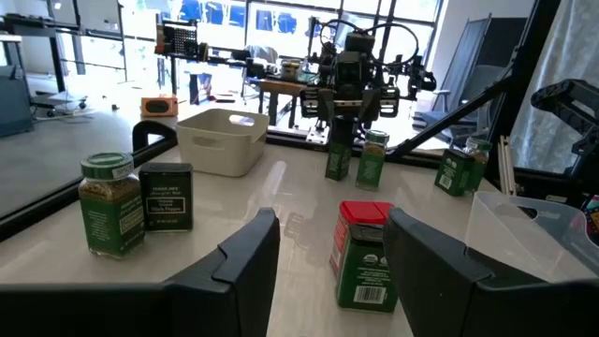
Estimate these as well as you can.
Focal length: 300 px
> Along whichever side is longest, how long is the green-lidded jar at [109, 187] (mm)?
127 millimetres.
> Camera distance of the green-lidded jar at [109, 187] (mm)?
332 millimetres.
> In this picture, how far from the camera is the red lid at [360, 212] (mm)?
323 millimetres.
